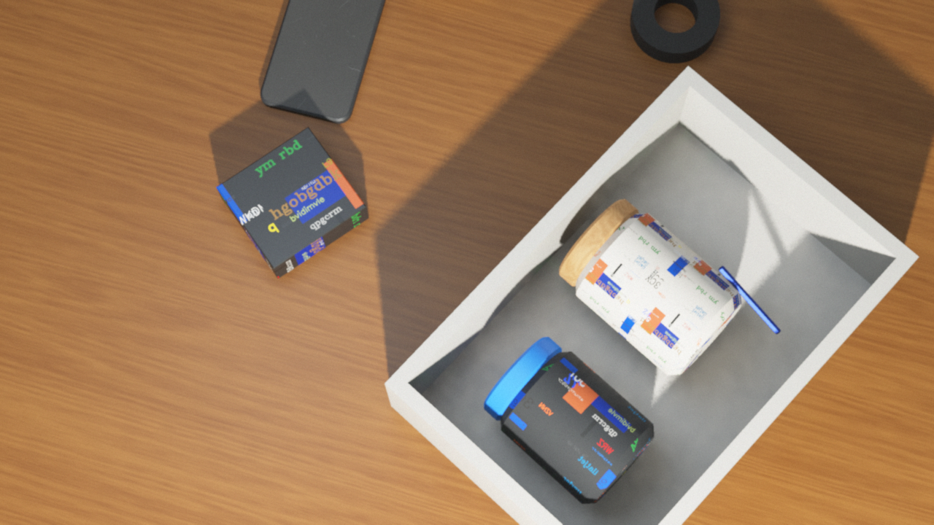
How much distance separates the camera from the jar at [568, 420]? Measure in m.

1.094 m

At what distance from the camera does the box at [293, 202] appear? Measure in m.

1.185 m

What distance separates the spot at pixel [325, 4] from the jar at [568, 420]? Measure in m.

0.370 m

